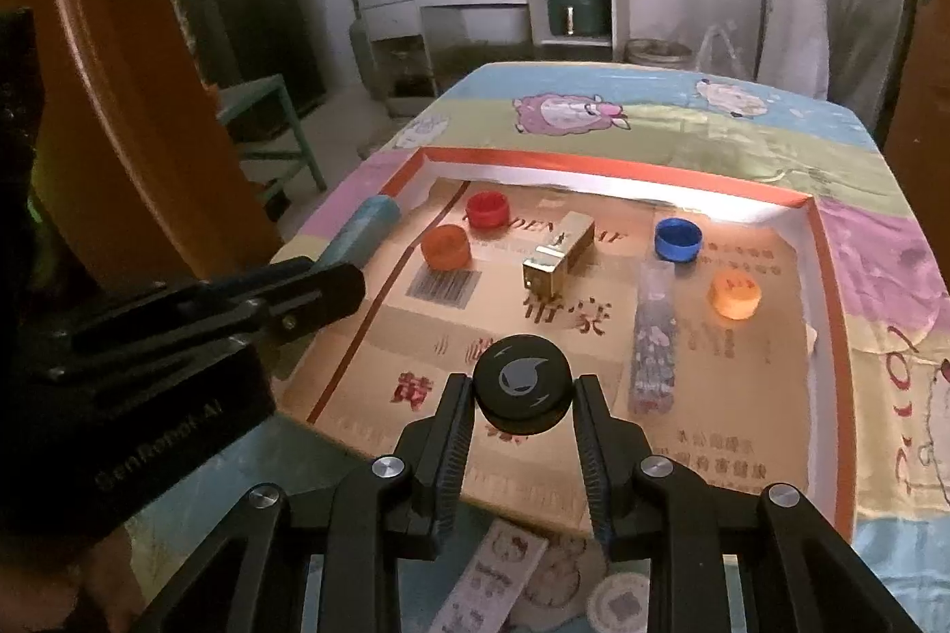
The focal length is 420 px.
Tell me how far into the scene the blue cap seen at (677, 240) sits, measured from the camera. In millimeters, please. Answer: 247
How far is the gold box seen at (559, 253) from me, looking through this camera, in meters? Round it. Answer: 0.23
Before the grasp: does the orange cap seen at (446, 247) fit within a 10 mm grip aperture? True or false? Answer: false
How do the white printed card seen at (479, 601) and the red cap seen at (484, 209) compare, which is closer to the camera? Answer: white printed card
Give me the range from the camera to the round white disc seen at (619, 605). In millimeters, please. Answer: 121
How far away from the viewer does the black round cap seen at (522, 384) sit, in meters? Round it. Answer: 0.12
